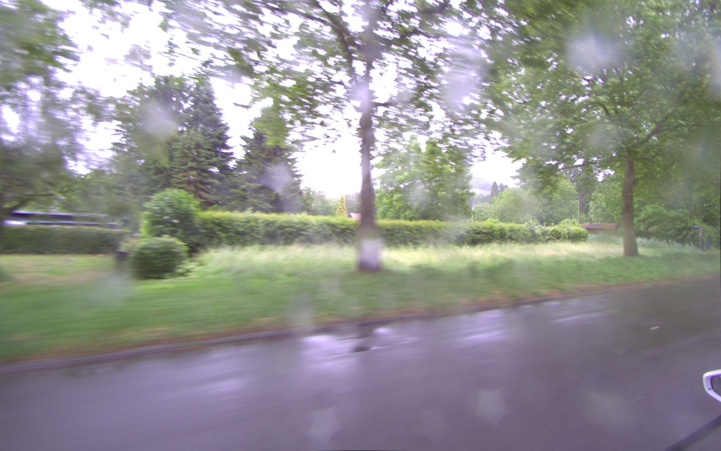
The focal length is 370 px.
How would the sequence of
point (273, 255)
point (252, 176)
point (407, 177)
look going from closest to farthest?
point (273, 255) < point (407, 177) < point (252, 176)

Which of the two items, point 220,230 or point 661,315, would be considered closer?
point 661,315

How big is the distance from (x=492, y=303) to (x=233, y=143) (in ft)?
140

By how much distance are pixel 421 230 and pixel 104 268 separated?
20.3m

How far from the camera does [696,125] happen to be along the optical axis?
62.2ft

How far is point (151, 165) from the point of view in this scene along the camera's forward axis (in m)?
38.2

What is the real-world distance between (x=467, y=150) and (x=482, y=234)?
733 inches

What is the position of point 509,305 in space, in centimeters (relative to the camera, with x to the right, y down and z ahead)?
(296, 150, 750)

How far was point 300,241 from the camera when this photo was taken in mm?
23856

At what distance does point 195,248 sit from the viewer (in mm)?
21794

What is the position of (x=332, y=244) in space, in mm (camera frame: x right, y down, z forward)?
(-1832, 934, 22395)

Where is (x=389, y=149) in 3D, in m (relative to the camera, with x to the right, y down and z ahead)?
(1.06, -3.06, 14.86)

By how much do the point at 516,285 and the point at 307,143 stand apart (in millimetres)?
8391

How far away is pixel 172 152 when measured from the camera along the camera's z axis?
40032 millimetres

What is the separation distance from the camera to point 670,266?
12.7m

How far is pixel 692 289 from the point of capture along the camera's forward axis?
9.39 m

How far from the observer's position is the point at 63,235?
22058mm

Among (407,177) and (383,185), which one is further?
(383,185)

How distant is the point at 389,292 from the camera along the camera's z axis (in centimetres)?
694

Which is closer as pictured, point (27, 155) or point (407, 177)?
point (27, 155)

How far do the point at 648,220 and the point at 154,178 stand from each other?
67057 mm

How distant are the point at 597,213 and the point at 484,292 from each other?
70.6 m

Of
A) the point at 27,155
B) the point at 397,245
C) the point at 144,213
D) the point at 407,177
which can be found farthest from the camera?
the point at 407,177
